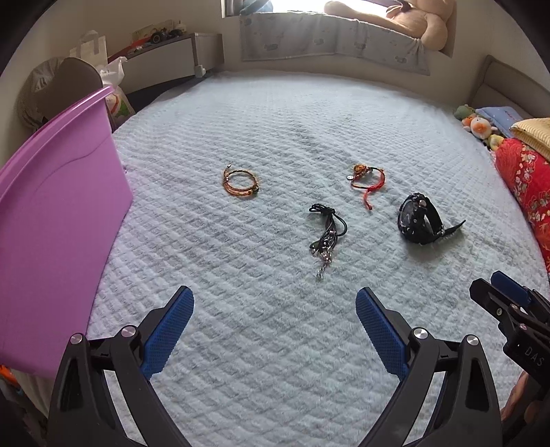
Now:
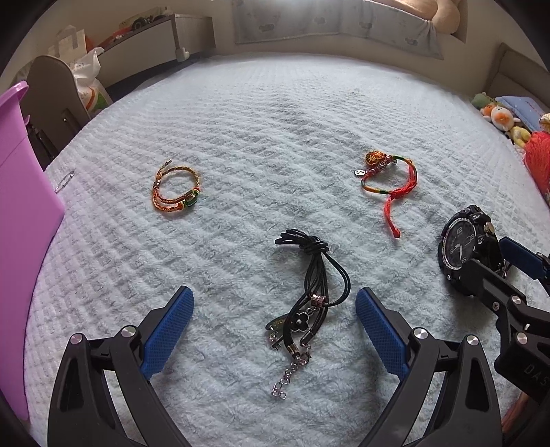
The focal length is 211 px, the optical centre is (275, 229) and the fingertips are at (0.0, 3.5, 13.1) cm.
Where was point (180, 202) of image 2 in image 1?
[249, 190]
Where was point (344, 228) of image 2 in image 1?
[342, 205]
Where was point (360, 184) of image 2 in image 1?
[350, 184]
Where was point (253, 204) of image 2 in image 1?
[293, 193]
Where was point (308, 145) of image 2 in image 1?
[319, 160]
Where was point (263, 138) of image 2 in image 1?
[290, 155]
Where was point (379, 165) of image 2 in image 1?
[361, 172]
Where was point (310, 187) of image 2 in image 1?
[323, 184]
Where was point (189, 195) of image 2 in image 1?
[254, 187]
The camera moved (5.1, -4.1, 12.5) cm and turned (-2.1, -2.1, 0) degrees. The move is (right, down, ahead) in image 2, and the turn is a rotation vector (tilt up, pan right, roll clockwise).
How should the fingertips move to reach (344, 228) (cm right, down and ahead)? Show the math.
In image 1: (342, 205)
Lens distortion: small
Without the rotation = (342, 205) rotated by (2.1, 2.1, 0) degrees = (351, 197)
Shift in y = 197 - 228 = -31 px
Pixels from centre = 197 - 229 = -32 px
Depth = (focal length × move down - pixels from centre × move ahead) / shift = (211 × (-4.1) - (-32) × 12.5) / (-31) = (-865.1 - (-400)) / (-31) = -465.1 / (-31) = 15.0 cm
Right of the camera ≈ 5.1 cm
Down from the camera ≈ -0.1 cm
From the fingertips = (right, down, depth) - fingertips = (5.1, -0.1, 15.0) - (0.0, 3.5, 13.1) = (5.1, -3.6, 1.9) cm
Between the fingers? no
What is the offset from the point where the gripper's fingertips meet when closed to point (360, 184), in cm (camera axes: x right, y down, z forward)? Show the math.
In image 1: (350, 184)
Lens distortion: small
Without the rotation = (350, 184) rotated by (2.1, 2.1, 0) degrees = (360, 175)
Shift in y = 175 - 184 = -9 px, too small to triangulate
Estimated depth ≈ 16.8 cm
Right of the camera ≈ 7.3 cm
Down from the camera ≈ -3.9 cm
From the fingertips = (right, down, depth) - fingertips = (7.3, -3.9, 16.8) - (0.0, 3.5, 13.1) = (7.3, -7.4, 3.7) cm
Between the fingers? no
